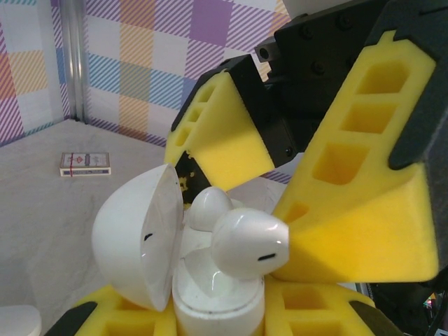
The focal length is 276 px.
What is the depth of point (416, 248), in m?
0.054
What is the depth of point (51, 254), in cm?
36.7
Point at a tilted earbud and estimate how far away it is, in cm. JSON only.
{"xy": [249, 245], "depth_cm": 5.2}
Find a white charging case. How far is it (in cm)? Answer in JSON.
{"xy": [218, 302], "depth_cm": 5.2}
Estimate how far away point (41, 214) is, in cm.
42.3
